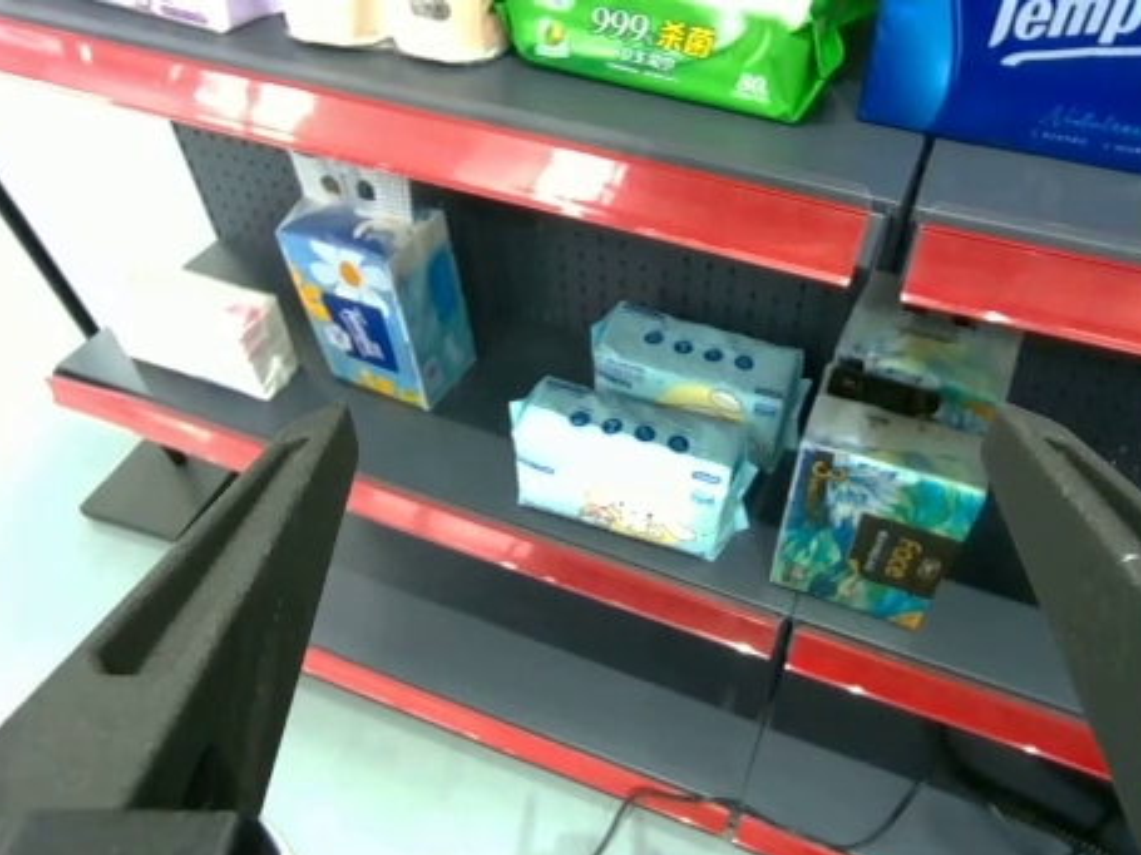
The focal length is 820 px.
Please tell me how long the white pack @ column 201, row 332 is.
About 20.5 centimetres.
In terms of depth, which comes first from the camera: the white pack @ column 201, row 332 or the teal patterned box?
The teal patterned box.
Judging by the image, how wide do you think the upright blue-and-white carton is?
About 15.6 centimetres.
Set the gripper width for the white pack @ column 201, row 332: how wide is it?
About 10.9 centimetres.
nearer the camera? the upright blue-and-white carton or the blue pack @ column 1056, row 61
The blue pack.
